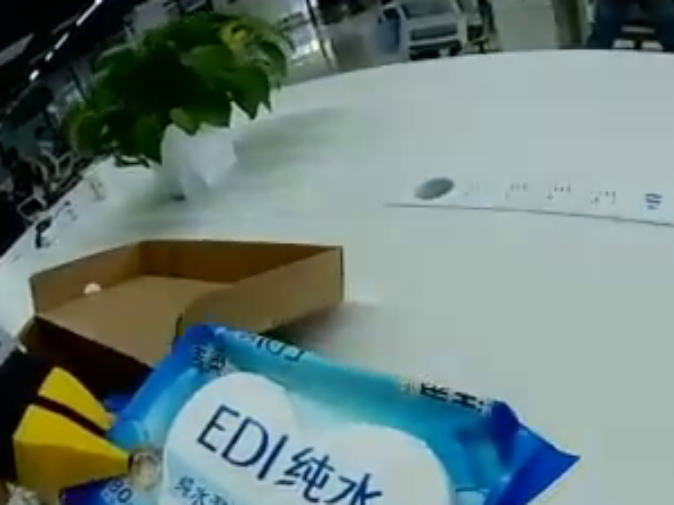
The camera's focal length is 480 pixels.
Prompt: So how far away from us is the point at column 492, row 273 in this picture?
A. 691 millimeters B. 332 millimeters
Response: B

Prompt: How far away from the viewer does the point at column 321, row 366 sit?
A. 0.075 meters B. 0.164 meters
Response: B

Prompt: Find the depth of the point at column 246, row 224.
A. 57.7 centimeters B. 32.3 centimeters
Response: A

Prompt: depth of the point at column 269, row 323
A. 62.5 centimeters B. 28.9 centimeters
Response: B

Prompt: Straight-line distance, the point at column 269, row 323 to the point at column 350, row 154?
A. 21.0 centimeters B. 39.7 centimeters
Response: B

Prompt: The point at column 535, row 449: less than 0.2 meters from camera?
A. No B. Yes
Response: B

